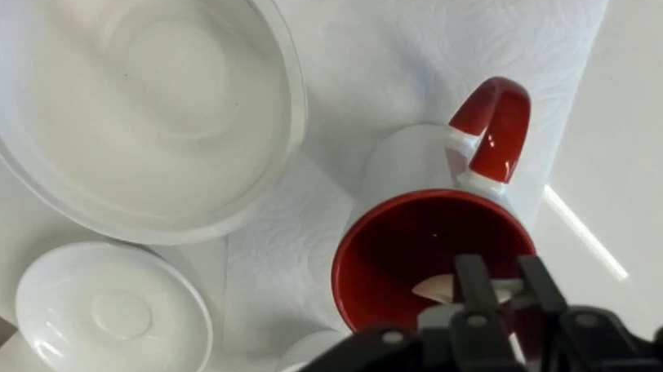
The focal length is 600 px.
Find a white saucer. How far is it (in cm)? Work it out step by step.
Location: (113, 313)
Opposite edges: (16, 296), (212, 342)
Span in pixels = sqrt((212 - 16)**2 + (342 - 296)**2) = 201 px
Physical span ~ 11.8 cm
Distance from the camera = focal length * physical span / span in pixels = 600 * 11.8 / 201 = 35.2 cm
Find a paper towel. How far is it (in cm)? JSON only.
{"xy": [428, 7], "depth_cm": 30.1}
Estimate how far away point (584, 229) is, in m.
0.362
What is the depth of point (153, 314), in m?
0.382
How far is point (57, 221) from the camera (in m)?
0.362
